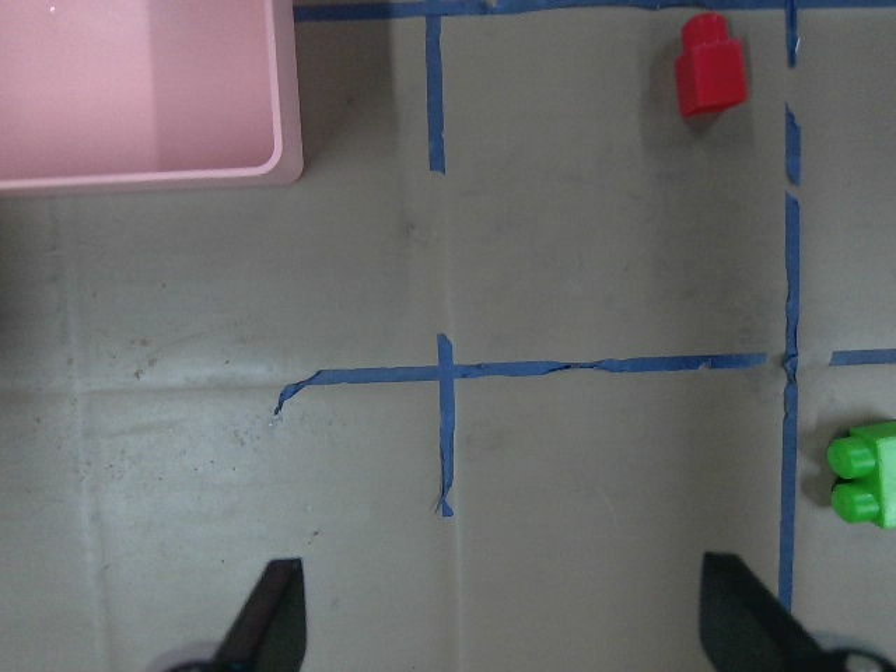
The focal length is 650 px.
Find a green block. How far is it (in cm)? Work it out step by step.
Pixel: (860, 458)
Opposite edges: (861, 427), (861, 521)
Size in pixels = 521 - 427 = 94 px
True size ~ 6.3 cm
Depth = focal length * true size / size in pixels = 650 * 6.3 / 94 = 43.6 cm
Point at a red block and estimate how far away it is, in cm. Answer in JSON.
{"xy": [710, 66], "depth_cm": 39.7}
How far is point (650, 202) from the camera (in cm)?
43.5
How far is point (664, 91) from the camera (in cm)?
42.8
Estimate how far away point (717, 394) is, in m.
0.450
